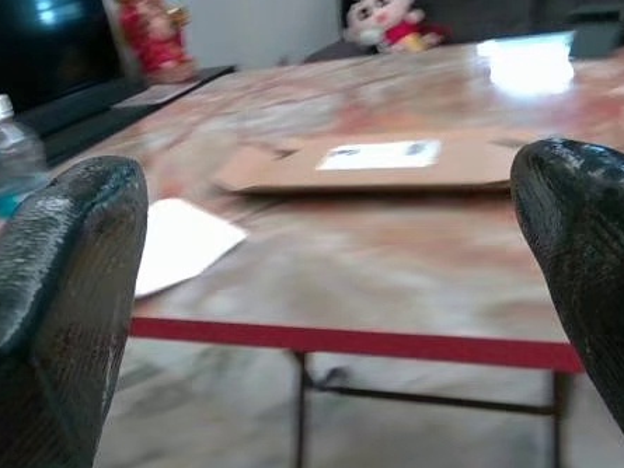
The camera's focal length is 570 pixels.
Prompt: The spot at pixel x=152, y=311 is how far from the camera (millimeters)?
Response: Estimated at 350mm.

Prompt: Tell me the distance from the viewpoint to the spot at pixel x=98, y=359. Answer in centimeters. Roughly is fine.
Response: It's about 7cm away.

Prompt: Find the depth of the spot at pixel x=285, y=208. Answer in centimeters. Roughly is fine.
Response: 47cm, roughly.

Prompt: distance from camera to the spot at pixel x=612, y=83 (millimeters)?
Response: I'd say 654mm.

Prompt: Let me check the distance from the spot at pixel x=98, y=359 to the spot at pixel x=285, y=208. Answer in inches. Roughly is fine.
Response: Close to 16in.

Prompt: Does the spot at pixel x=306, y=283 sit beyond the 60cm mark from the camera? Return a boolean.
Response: false

